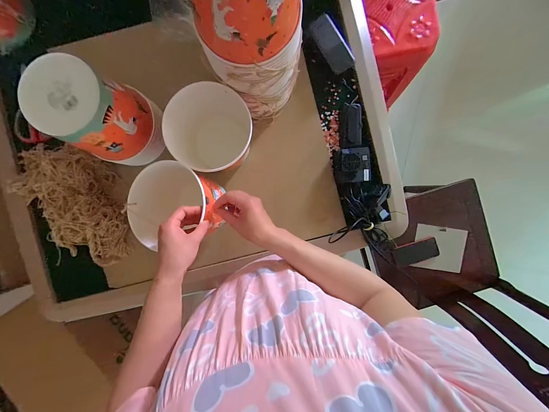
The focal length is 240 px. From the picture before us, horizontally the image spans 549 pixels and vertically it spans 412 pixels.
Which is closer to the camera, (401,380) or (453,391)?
(453,391)

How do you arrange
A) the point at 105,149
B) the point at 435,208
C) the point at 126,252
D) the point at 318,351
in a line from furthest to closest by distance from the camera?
the point at 435,208, the point at 126,252, the point at 105,149, the point at 318,351

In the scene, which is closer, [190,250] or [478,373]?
[478,373]

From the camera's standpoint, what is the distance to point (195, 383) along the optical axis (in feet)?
0.783

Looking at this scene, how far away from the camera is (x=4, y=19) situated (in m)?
0.510

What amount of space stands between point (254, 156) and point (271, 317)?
0.380 metres

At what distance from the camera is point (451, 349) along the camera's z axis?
23.2 centimetres

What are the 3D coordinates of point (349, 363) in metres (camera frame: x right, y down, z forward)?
(0.073, 0.152, 0.228)

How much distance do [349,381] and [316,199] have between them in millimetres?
404

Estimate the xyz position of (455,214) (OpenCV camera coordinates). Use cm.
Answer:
(74.4, 3.7, 97.4)

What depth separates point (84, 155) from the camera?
0.515 meters

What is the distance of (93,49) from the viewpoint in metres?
0.535

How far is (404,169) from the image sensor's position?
1.372 metres

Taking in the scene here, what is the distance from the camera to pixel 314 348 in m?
0.245

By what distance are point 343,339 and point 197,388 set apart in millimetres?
155

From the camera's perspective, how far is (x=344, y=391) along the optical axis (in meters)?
0.203

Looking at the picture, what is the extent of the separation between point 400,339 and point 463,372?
0.066 m

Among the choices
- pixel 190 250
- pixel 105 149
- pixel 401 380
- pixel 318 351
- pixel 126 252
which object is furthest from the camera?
pixel 126 252

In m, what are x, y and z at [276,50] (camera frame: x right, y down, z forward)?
(0.003, -0.227, 0.345)

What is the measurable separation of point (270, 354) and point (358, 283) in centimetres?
18.4

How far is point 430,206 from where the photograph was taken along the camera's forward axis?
3.553 feet

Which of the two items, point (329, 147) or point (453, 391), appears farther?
point (329, 147)

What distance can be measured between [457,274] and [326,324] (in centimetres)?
92.0
